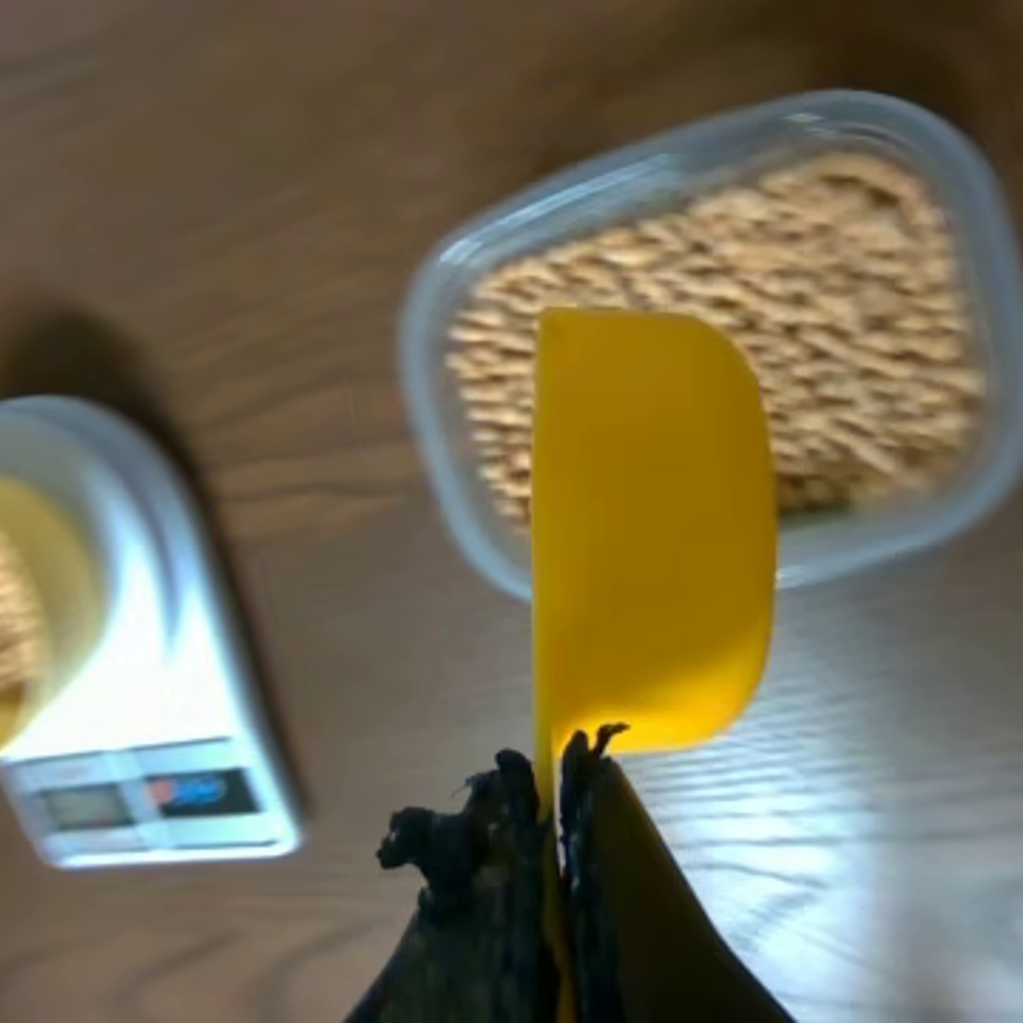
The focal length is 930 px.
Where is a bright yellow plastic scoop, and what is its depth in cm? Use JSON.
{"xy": [655, 512], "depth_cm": 11.5}
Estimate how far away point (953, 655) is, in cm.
30.4
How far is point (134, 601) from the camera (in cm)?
37.3
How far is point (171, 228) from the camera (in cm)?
37.4
